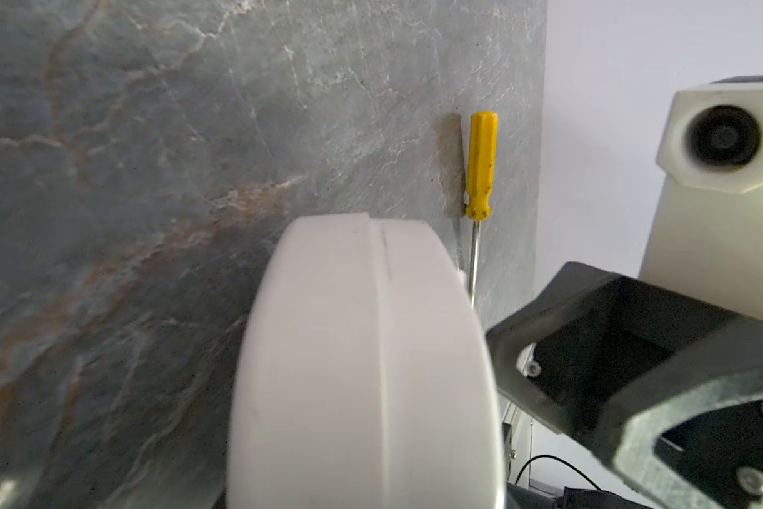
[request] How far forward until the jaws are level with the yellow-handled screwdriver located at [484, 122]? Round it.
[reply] Around 21 centimeters forward.
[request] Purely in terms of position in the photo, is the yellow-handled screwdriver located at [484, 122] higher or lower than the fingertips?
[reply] The yellow-handled screwdriver located at [484, 122] is higher in the photo.
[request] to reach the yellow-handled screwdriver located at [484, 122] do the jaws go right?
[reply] Yes
